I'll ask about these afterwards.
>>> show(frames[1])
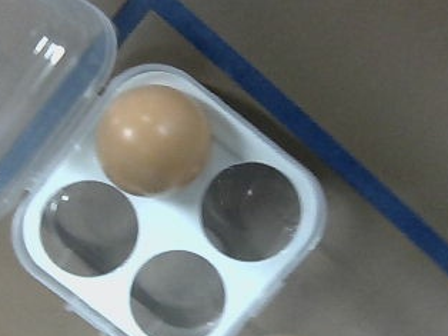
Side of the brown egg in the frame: left.
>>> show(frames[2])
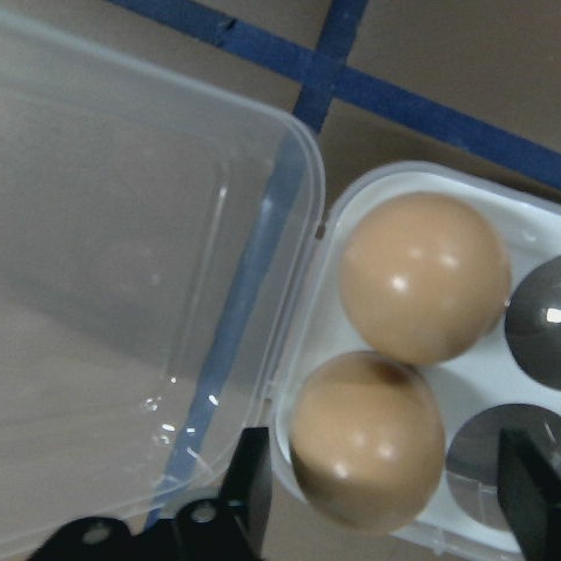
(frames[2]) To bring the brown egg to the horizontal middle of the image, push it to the left.
